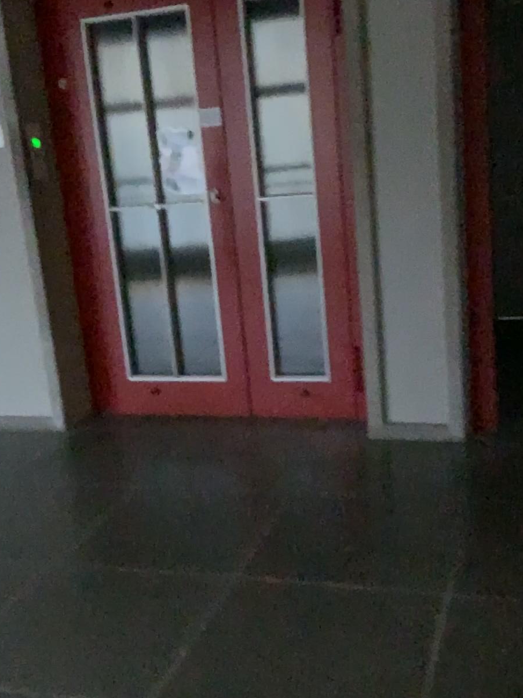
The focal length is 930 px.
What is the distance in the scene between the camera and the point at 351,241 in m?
4.18

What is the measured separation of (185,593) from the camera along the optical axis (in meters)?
2.90

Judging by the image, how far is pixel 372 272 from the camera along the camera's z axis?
3.99m

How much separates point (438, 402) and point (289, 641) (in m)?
1.71

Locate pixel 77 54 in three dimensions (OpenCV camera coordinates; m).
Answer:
(-0.88, -1.41, 4.44)

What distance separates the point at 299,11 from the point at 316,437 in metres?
1.88

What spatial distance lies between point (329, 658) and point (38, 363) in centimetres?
263

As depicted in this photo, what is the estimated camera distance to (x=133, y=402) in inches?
185

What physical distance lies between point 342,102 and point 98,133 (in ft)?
4.13

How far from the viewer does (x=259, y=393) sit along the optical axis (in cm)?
450

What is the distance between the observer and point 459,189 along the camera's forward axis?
3815mm

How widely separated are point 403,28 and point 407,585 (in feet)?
7.11

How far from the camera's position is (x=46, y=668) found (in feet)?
8.36

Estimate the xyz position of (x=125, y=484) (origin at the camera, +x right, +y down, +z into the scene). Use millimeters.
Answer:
(-569, 568, 3849)

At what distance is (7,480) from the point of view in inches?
158

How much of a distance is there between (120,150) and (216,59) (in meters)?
0.68

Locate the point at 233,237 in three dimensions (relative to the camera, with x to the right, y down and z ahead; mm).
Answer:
(-131, -525, 4365)

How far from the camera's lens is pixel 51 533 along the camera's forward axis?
344 cm
